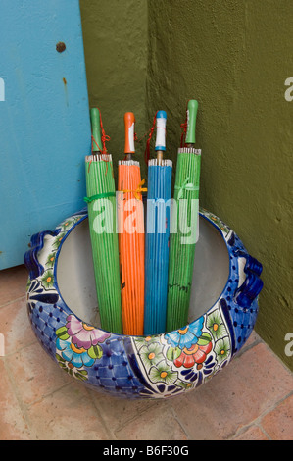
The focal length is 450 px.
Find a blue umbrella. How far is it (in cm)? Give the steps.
Location: (158, 234)
Opposite edges: (154, 332), (162, 111)
Span in pixels = sqrt((162 - 154)**2 + (332 - 111)**2) = 221 px
True span ~ 46.7 cm
Distance = focal length * true span / span in pixels = 450 * 46.7 / 221 = 95.1 cm
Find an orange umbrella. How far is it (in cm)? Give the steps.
Location: (131, 233)
Opposite edges: (127, 112), (133, 333)
Span in pixels = sqrt((133 - 127)**2 + (333 - 112)**2) = 221 px
True span ~ 47.3 cm
Distance = focal length * true span / span in pixels = 450 * 47.3 / 221 = 96.3 cm
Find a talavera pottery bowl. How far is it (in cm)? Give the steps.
Location: (140, 354)
Opposite edges: (28, 309), (256, 317)
Span in pixels = sqrt((256 - 28)**2 + (317 - 309)**2) = 228 px
True span ~ 41.2 cm
Distance = focal length * true span / span in pixels = 450 * 41.2 / 228 = 81.3 cm
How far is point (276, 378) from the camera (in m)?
0.991
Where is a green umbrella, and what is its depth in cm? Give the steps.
Location: (184, 228)
Opposite edges: (176, 328), (194, 100)
Span in pixels = sqrt((194 - 176)**2 + (328 - 100)**2) = 229 px
True span ~ 48.1 cm
Distance = focal length * true span / span in pixels = 450 * 48.1 / 229 = 94.5 cm
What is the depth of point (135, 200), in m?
0.947
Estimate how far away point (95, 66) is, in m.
1.067
